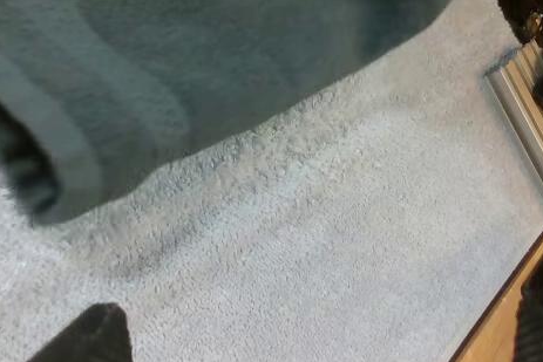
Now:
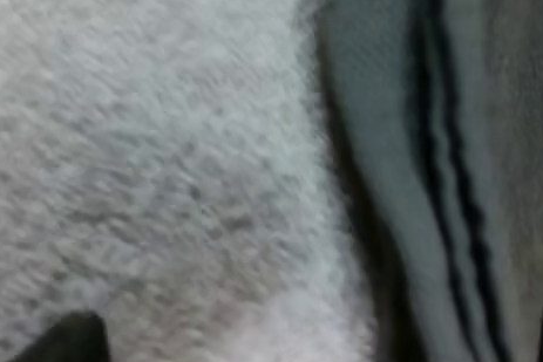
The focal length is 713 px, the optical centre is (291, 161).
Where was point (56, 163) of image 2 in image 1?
out of view
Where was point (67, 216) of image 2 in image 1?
out of view
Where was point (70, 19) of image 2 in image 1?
out of view
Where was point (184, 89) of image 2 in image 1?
out of view
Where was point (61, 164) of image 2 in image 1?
out of view
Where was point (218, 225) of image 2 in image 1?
out of view
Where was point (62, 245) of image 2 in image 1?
out of view
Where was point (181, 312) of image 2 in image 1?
out of view
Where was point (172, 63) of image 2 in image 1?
out of view
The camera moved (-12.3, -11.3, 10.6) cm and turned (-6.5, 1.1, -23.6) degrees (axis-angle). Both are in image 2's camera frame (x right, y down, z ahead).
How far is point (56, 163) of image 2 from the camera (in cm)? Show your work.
Same point in image 1: out of view, so can't triangulate
Depth by eye ≈ 10.3 cm
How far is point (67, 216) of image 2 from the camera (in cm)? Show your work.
Same point in image 1: out of view, so can't triangulate
Depth by eye ≈ 10.5 cm
